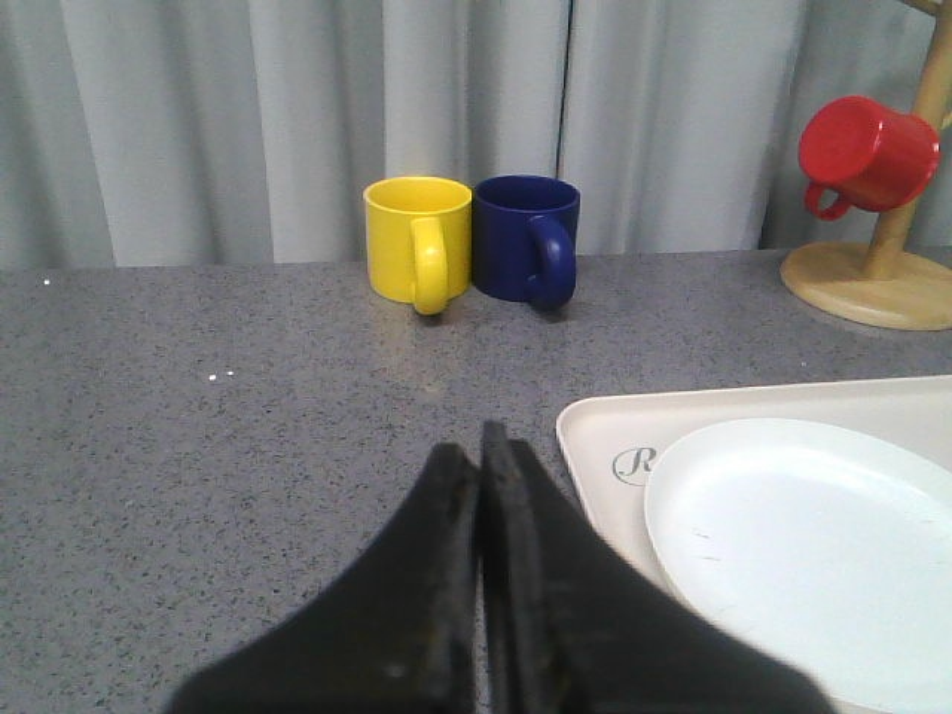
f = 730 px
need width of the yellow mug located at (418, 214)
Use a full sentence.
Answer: The breadth of the yellow mug located at (418, 214) is about 8cm.
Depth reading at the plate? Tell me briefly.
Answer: The plate appears at a camera distance of 38cm.
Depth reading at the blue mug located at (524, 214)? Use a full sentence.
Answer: The image puts the blue mug located at (524, 214) at a depth of 57cm.
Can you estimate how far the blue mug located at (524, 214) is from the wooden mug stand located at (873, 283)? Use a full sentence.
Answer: Taking depth into account, the wooden mug stand located at (873, 283) and the blue mug located at (524, 214) are 31cm apart.
